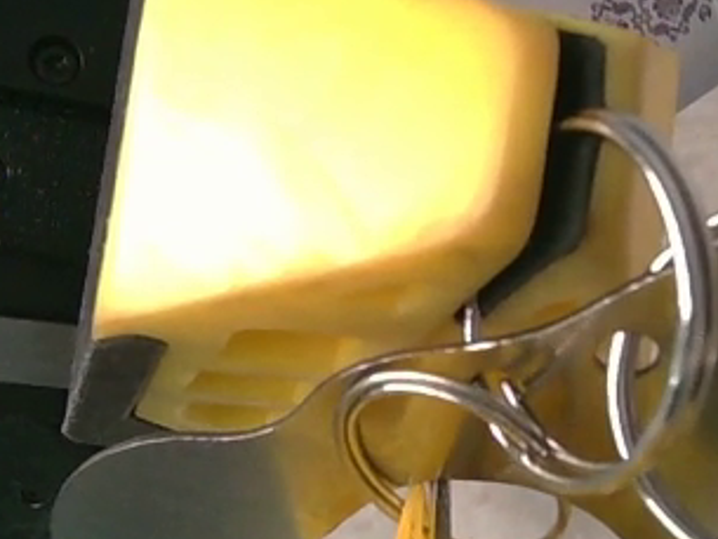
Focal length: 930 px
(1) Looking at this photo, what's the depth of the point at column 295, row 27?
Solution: 67 millimeters
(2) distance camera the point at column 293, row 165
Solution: 65 millimeters
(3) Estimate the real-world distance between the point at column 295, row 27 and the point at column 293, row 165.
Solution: 10 millimeters
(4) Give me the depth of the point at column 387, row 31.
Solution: 63 millimeters
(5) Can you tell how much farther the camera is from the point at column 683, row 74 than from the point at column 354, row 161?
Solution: 757 millimeters
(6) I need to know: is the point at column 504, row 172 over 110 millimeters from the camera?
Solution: nope
